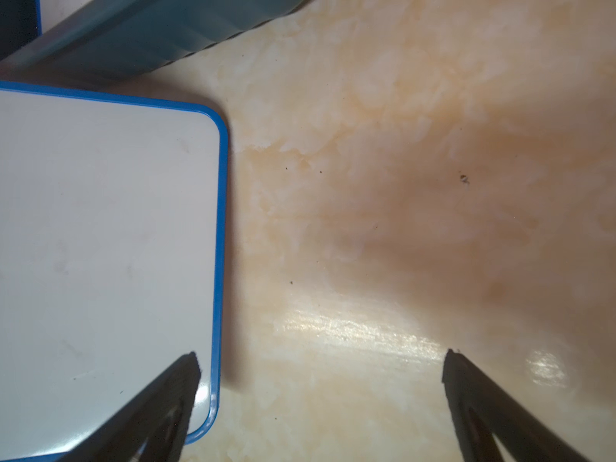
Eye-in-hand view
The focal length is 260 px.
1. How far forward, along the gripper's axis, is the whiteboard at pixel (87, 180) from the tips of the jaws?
0.097 m
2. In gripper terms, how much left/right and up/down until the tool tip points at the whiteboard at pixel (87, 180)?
left: 0.148 m and up: 0.039 m
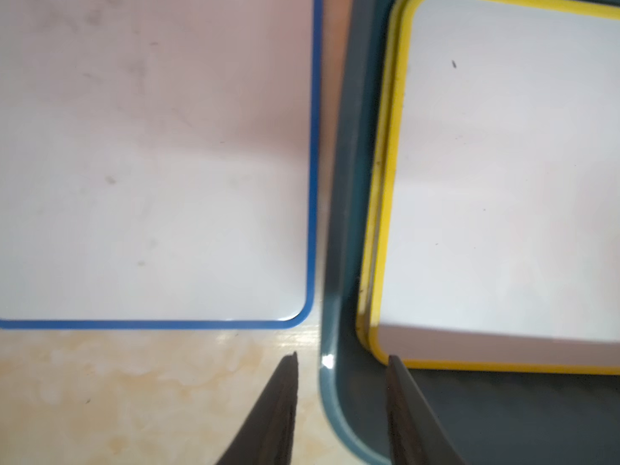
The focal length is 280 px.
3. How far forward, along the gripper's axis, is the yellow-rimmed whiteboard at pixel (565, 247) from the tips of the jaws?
0.089 m
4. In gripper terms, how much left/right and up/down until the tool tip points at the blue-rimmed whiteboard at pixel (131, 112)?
left: 0.122 m and up: 0.060 m
